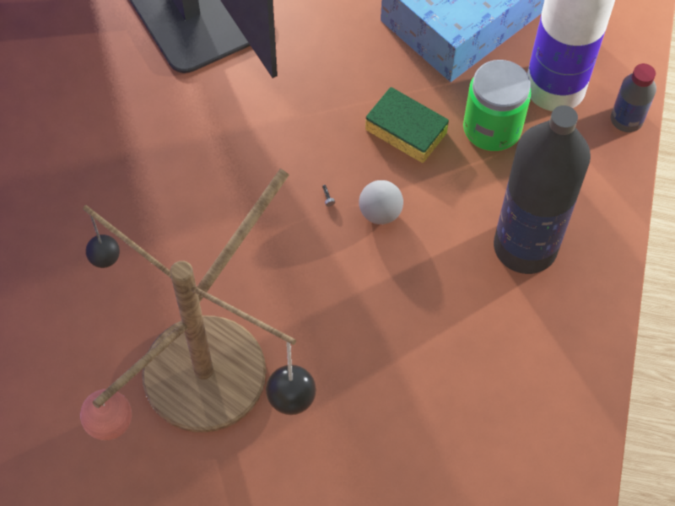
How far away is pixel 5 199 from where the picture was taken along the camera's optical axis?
1722 mm

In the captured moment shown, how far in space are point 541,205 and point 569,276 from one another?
0.194 m

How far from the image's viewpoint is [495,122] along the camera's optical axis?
169.6cm

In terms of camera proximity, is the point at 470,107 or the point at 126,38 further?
the point at 126,38

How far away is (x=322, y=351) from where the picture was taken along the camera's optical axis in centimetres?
162.1

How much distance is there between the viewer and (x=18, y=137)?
1.769m

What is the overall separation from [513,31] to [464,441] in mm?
640

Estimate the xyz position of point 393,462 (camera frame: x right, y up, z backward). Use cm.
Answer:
(7.0, -26.0, -155.2)

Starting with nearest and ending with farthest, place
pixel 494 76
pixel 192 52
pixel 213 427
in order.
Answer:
pixel 213 427 < pixel 494 76 < pixel 192 52

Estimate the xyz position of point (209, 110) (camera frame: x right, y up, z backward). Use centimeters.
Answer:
(-18.3, 20.4, -179.3)

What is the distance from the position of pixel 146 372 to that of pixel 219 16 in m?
0.575

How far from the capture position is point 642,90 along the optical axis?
5.588 ft

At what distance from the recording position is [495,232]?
1682 mm

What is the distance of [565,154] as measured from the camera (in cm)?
144.7

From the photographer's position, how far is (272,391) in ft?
4.552

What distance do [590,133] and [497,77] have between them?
185 millimetres

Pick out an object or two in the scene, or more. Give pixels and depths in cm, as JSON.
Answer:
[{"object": "jar", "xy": [497, 105], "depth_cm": 166.7}, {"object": "ball", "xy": [105, 417], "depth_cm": 136.8}]

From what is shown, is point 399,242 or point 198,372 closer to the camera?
point 198,372
